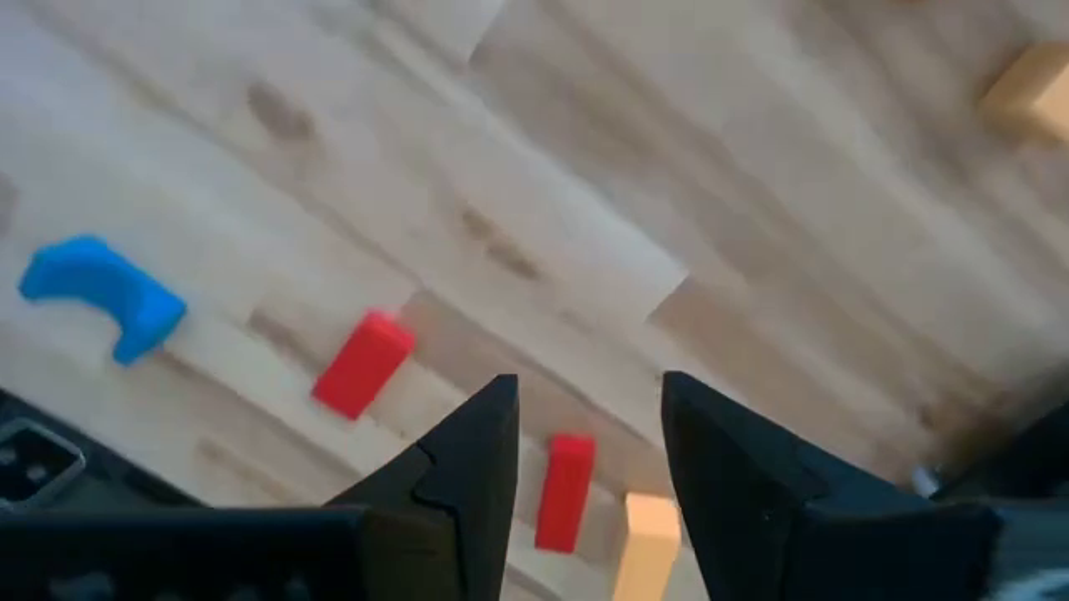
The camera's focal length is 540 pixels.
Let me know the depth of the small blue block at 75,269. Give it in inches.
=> Approximately 10.8 inches.
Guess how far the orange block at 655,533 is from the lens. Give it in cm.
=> Close to 30.1 centimeters.
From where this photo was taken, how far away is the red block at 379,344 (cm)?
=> It's about 28.5 centimeters away.
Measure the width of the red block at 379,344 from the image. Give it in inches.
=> The red block at 379,344: about 1.1 inches.
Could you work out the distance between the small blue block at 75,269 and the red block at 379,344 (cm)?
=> Straight line: 16.0 centimeters.
